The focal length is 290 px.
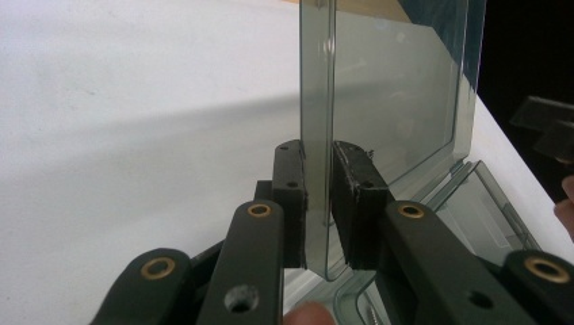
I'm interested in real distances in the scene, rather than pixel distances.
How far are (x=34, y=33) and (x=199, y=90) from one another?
70mm

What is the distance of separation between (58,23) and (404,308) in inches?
6.69

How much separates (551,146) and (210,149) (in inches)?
8.96

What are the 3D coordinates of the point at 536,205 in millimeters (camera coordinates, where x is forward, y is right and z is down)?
(390, 334, 57)

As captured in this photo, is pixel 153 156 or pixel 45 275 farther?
pixel 153 156

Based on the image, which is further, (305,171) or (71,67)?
(71,67)

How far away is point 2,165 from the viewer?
97 millimetres

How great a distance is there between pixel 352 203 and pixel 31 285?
9.9 cm

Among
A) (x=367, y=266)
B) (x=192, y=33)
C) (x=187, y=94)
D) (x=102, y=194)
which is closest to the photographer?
(x=367, y=266)

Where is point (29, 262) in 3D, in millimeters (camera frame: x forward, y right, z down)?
(91, -80, 31)

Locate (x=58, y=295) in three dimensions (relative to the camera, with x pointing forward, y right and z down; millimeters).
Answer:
(91, -71, 42)

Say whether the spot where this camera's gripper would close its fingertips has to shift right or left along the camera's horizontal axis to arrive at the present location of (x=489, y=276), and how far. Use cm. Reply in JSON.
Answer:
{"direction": "right", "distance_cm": 2.7}

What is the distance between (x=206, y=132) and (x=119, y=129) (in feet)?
0.13

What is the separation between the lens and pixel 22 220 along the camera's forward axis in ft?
0.31

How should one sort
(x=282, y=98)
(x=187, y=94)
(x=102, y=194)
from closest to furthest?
(x=102, y=194) < (x=187, y=94) < (x=282, y=98)

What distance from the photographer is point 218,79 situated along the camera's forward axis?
16.8 centimetres

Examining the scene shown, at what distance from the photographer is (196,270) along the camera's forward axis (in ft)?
0.22

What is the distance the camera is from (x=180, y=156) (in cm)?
13.5

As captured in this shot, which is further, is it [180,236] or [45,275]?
[180,236]

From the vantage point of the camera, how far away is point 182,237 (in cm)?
12.0

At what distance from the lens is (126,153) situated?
0.12 m

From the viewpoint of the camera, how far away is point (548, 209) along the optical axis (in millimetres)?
410

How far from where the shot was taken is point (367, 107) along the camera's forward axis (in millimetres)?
156

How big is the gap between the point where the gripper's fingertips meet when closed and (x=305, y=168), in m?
0.02

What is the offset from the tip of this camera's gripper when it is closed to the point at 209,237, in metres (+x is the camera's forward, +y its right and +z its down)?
(0.015, -0.043, 0.030)

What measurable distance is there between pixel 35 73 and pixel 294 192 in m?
0.12

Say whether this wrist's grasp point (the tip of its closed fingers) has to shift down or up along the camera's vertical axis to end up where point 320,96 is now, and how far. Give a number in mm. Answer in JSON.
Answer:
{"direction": "up", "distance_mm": 22}
